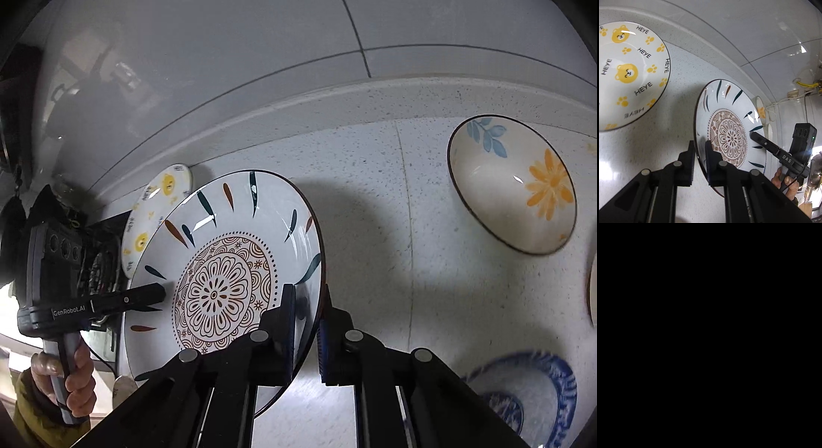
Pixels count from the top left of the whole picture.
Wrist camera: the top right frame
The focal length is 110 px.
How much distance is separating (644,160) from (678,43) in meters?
0.24

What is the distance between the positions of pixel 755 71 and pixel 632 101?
1.225ft

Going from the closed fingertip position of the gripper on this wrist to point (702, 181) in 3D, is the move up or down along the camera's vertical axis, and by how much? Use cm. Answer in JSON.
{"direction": "down", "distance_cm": 9.6}

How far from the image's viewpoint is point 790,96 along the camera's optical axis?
559 mm

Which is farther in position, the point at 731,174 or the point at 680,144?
the point at 680,144

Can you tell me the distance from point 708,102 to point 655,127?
0.09 metres

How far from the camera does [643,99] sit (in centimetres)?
12.2

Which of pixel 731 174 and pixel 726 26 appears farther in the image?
pixel 726 26

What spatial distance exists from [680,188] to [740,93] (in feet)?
0.68

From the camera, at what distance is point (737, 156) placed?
17.3 centimetres

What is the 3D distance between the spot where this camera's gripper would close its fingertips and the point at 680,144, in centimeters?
5.0

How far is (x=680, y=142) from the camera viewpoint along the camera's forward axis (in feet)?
0.53

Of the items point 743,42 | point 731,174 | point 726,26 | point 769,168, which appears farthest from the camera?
point 769,168

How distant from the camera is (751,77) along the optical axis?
1.236 feet

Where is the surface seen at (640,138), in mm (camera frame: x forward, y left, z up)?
(118, 95, -36)

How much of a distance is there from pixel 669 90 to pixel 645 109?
0.211ft

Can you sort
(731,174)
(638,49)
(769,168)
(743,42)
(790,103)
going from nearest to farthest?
(731,174) → (638,49) → (743,42) → (769,168) → (790,103)

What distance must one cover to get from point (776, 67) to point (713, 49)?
0.788ft

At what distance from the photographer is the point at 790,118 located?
62.6 cm

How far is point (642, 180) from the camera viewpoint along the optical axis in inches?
1.88

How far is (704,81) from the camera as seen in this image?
24.1cm

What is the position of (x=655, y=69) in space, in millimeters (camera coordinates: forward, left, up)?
(139, 84, 67)

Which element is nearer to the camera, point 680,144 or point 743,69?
point 680,144

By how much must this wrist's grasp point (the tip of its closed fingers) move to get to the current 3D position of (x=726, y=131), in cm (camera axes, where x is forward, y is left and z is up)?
(3.9, -3.8, 0.6)

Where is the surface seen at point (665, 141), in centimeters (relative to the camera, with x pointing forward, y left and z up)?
(14.4, 6.7, -4.5)

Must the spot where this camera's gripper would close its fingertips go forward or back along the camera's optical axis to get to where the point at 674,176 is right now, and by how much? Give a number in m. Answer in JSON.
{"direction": "back", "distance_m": 0.070}

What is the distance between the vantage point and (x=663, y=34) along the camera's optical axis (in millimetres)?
161
